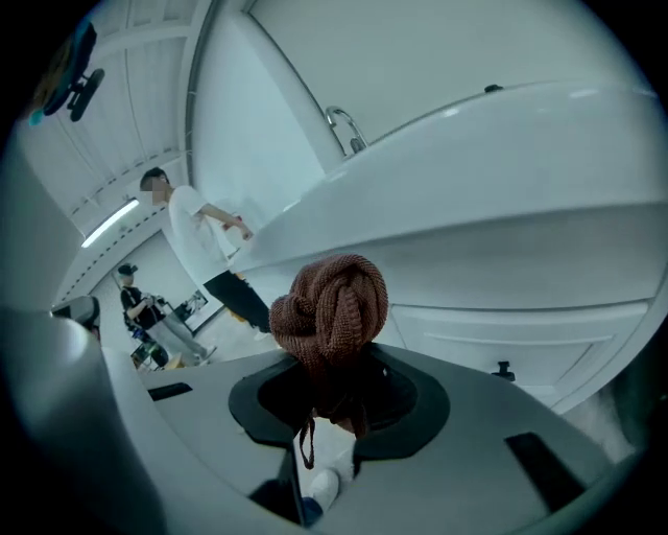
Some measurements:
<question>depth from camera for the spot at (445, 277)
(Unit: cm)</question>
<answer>About 12.2 centimetres from the camera.</answer>
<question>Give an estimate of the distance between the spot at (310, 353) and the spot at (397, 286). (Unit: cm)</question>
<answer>approx 11.8 centimetres</answer>
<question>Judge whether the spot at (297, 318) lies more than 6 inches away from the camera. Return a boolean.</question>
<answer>False</answer>
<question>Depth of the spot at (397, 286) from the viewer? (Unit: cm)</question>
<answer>About 16.3 centimetres from the camera.</answer>
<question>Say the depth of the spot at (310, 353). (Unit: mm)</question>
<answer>78 millimetres from the camera.</answer>
